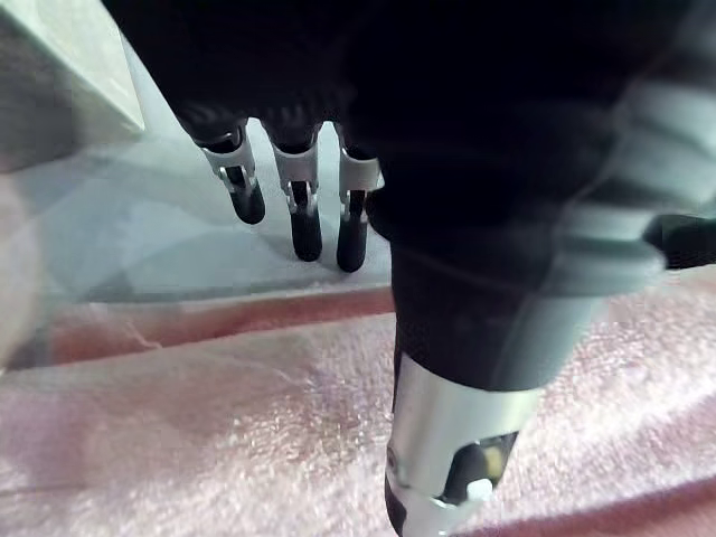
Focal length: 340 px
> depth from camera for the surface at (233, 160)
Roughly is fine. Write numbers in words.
Twelve centimetres.
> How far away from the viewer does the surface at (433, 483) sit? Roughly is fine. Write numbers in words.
Seven centimetres.
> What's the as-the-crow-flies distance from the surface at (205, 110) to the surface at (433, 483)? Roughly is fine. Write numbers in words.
Ten centimetres.
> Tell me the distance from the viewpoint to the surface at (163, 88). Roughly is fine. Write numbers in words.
Eight centimetres.
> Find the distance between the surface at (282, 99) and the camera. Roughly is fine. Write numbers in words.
Seven centimetres.
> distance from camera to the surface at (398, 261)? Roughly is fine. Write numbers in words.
Seven centimetres.
